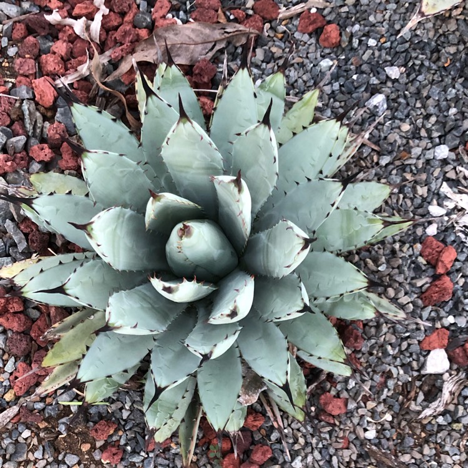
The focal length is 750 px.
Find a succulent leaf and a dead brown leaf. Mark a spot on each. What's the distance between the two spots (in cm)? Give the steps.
Succulent leaf: pixel (220, 386), depth ≈ 60.0 cm
Dead brown leaf: pixel (185, 43), depth ≈ 75.4 cm
Gap across the image ≈ 31.4 cm
Depth gap = 75.4 - 60.0 = 15.4 cm
Straight-line distance = √(gap across the image² + depth gap²) = √(31.4² + 15.4²) = 35.0 cm
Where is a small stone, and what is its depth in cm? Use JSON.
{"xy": [436, 362], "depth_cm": 70.9}
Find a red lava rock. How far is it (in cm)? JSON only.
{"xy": [24, 381], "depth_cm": 70.8}
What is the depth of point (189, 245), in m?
0.559
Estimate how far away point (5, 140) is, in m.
0.741
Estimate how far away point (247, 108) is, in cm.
60.4
